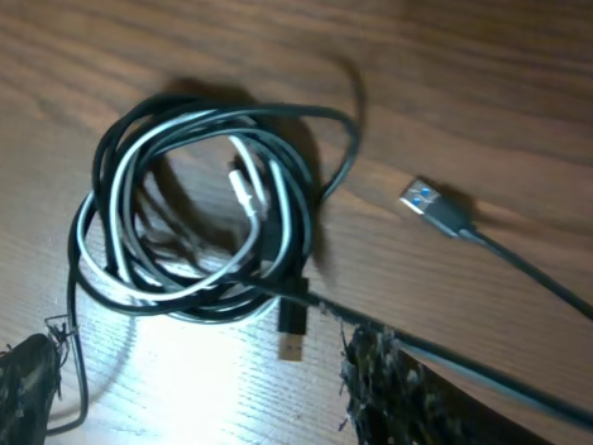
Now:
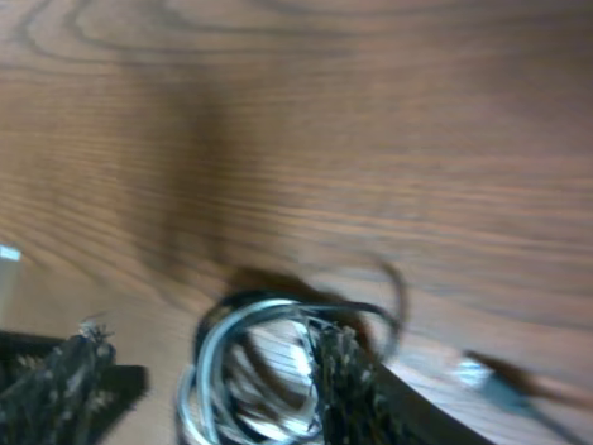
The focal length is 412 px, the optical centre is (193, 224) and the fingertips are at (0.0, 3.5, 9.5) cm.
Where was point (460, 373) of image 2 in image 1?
[407, 200]
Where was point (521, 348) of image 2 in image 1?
[472, 173]
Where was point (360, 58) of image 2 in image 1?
out of view
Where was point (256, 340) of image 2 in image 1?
[173, 167]
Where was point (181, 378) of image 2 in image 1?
[77, 209]
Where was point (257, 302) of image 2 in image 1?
[187, 115]
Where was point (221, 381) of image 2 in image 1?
[127, 215]
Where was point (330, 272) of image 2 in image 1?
[282, 81]
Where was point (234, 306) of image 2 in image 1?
[153, 121]
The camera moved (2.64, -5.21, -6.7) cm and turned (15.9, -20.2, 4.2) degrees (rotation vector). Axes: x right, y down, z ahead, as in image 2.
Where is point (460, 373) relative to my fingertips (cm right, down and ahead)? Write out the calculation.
Same point in image 1: (407, 200)
Lens distortion: small
Corrected for the turn = (407, 200) rotated by (-15.9, 20.2, -4.2) degrees = (655, 300)
Shift in x = 655 - 460 = 195 px
Pixels from centre = 655 - 193 = 462 px
Depth = (focal length * move right - pixels from centre * move ahead) / shift = (412 * 2.64 - 462 * (-6.7)) / 195 = (1087.68 - (-3095.4)) / 195 = 4183.08 / 195 = 21.5 cm
Right of the camera: about 14.1 cm
Down from the camera: about 7.9 cm
From the fingertips = (right, down, depth) - fingertips = (14.1, 7.9, 21.5) - (0.0, 3.5, 9.5) = (14.1, 4.4, 12.0) cm
Would closing now pinch that exact spot? no
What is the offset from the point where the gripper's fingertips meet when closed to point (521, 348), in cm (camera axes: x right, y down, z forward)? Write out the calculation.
Same point in image 1: (472, 173)
Lens distortion: small
Corrected for the turn = (472, 173) rotated by (-15.9, 20.2, -4.2) degrees = (761, 256)
Shift in x = 761 - 521 = 240 px
Pixels from centre = 761 - 193 = 568 px
Depth = (focal length * move right - pixels from centre * move ahead) / shift = (412 * 2.64 - 568 * (-6.7)) / 240 = (1087.68 - (-3805.6)) / 240 = 4893.28 / 240 = 20.4 cm
Right of the camera: about 16.5 cm
Down from the camera: about 6.2 cm
From the fingertips = (right, down, depth) - fingertips = (16.5, 6.2, 20.4) - (0.0, 3.5, 9.5) = (16.5, 2.7, 10.9) cm
Would closing now pinch that exact spot? no
